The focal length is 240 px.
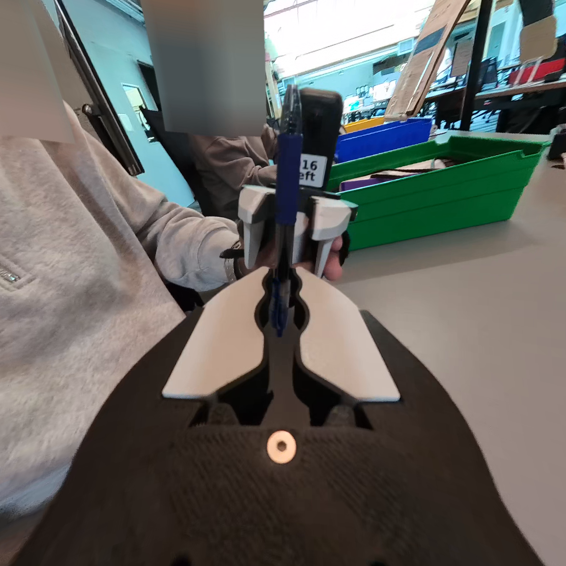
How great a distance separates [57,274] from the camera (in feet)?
0.733

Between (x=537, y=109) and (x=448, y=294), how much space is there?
328.0 cm

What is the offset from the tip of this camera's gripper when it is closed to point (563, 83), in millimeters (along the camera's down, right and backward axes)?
(-1278, 1805, -1383)

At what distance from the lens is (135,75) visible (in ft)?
12.685

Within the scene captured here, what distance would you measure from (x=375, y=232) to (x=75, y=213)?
0.387 metres

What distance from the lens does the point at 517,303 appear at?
23.7 centimetres

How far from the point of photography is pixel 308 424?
0.624 feet

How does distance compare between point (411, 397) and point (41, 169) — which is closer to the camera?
point (411, 397)

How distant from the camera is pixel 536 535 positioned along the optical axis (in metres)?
0.121

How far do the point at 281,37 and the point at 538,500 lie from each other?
22.952ft

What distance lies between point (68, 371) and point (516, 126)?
3723mm

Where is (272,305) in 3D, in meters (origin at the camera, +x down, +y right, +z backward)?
(0.014, -0.007, -0.154)

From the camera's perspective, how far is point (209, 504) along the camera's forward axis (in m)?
0.042

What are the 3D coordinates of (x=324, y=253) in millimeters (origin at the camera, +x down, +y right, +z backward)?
(-19, 28, -159)

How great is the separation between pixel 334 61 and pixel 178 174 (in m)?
4.024

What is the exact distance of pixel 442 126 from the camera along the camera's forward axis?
3.795 m

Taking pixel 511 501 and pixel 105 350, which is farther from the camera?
pixel 105 350

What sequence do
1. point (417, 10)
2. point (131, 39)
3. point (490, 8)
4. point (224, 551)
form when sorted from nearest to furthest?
1. point (224, 551)
2. point (490, 8)
3. point (131, 39)
4. point (417, 10)

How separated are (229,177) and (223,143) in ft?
0.366

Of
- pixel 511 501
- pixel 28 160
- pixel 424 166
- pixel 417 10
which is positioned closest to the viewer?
pixel 511 501

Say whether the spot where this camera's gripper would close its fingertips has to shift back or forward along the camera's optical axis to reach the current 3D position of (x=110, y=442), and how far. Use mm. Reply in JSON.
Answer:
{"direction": "back", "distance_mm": 92}

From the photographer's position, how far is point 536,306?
0.751 ft

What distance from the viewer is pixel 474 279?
27.8 centimetres

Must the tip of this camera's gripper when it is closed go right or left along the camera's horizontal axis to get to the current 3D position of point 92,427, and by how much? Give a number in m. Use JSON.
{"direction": "left", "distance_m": 0.045}

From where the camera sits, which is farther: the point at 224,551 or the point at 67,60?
the point at 67,60

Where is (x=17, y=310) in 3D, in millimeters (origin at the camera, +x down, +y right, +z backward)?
(22, -210, -188)

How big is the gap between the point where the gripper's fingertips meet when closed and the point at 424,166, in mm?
434
